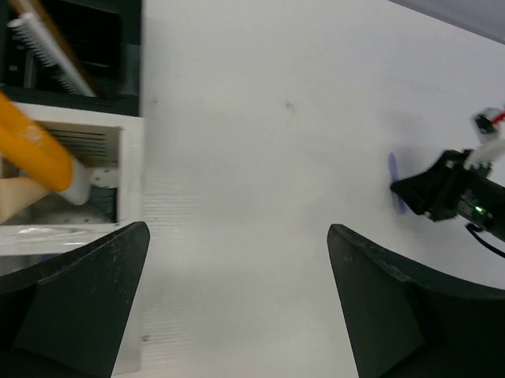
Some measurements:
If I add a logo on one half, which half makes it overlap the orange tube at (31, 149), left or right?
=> Left
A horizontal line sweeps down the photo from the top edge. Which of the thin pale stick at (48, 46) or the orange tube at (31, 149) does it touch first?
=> The thin pale stick
